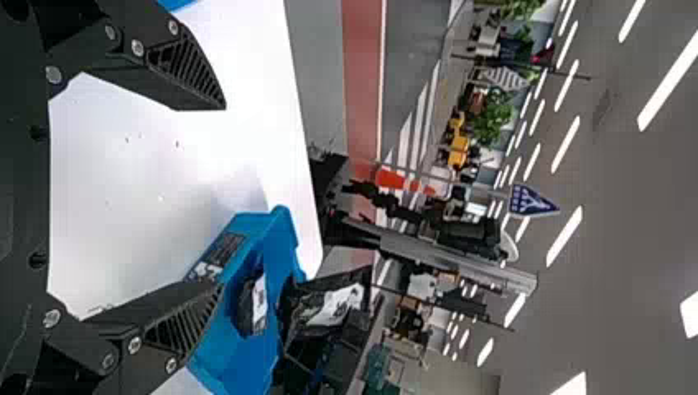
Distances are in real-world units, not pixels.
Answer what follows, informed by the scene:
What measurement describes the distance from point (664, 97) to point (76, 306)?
478.0 centimetres

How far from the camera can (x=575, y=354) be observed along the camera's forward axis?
3.948m

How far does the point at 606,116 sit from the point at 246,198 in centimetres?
606.0

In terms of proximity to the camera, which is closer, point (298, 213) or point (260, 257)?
point (260, 257)

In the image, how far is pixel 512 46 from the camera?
9219 mm

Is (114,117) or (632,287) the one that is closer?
(114,117)

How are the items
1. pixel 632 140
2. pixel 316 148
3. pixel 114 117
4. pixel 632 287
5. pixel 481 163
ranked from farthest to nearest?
pixel 481 163 → pixel 632 140 → pixel 632 287 → pixel 316 148 → pixel 114 117

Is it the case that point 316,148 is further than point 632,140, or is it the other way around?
point 632,140

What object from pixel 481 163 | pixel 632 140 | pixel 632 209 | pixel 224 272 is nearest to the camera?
pixel 224 272

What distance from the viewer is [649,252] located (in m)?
3.114

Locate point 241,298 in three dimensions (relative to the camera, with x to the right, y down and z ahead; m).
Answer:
(-0.174, 0.166, 0.572)

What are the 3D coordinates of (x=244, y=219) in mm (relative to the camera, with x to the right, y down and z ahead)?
(-154, 35, 522)

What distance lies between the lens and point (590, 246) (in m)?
4.409

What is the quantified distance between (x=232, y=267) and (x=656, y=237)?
387.8 centimetres

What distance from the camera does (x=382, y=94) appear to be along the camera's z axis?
3.842 m

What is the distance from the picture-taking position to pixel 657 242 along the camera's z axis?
9.933 feet

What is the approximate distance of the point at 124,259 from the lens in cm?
37.6

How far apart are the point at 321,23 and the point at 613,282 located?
3725mm

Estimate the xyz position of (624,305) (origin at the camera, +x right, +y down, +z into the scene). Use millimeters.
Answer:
(2546, 1012, 3260)

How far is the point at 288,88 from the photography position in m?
0.582

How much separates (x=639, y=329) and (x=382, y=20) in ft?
11.391

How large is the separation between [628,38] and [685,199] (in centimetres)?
351.5

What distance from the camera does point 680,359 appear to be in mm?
2405
